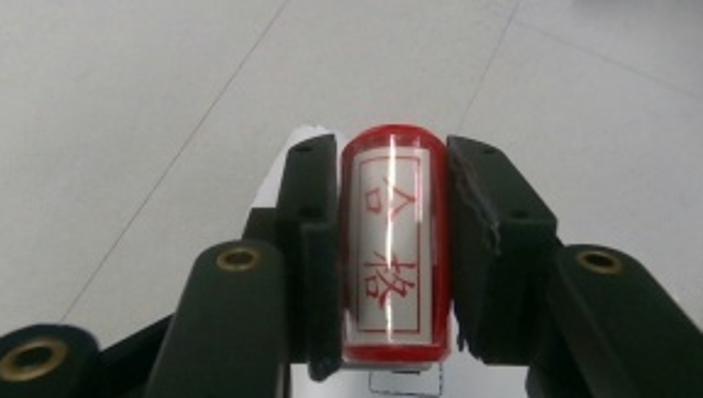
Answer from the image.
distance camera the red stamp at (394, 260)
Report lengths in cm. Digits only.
10.2
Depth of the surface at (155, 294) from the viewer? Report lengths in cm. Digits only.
17.9
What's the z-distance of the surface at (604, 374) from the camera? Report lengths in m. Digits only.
0.061
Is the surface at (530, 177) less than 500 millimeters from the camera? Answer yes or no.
yes
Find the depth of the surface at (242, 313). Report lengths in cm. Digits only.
6.8
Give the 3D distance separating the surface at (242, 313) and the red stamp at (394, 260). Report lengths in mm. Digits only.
41
